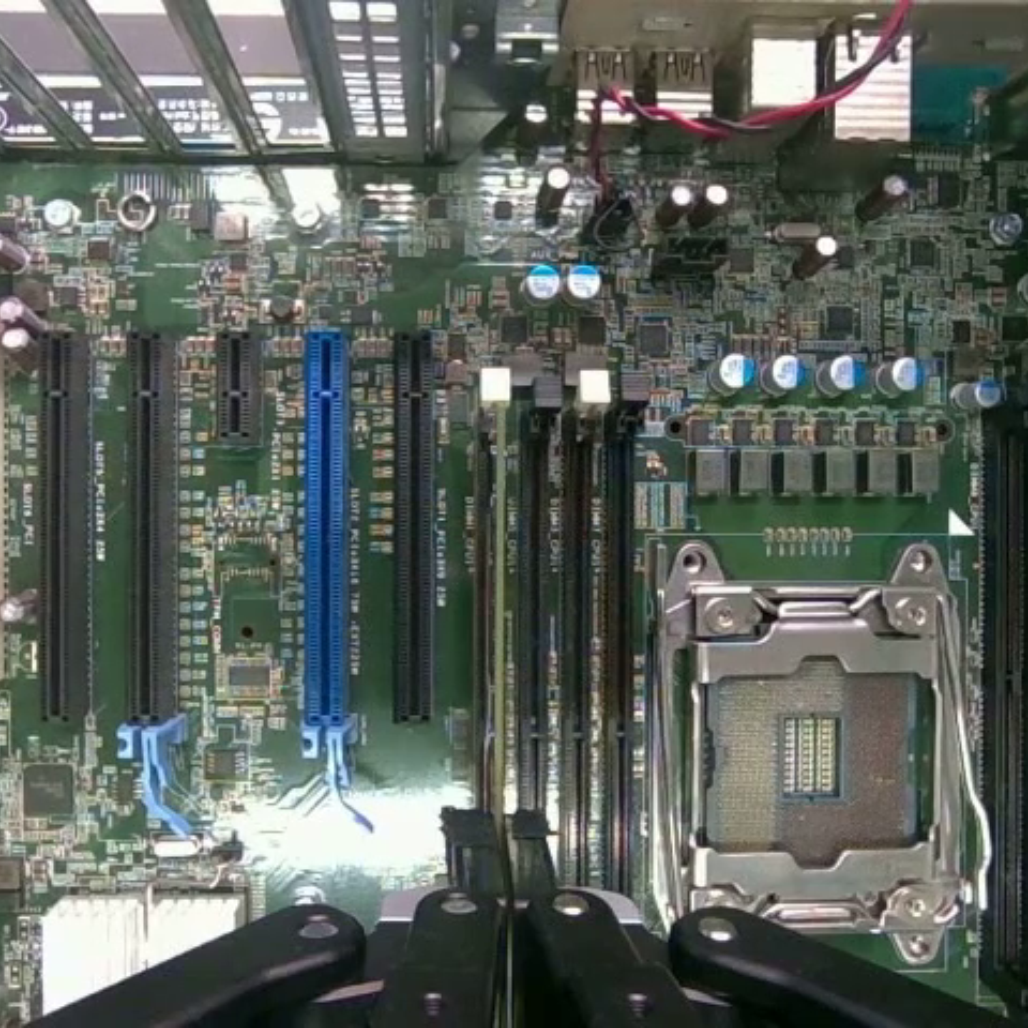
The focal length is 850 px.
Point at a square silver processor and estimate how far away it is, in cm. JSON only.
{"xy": [812, 782], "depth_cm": 20.1}
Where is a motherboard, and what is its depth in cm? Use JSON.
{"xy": [388, 502], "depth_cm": 20.1}
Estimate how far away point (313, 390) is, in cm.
19.6
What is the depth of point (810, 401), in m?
0.204
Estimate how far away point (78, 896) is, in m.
0.198
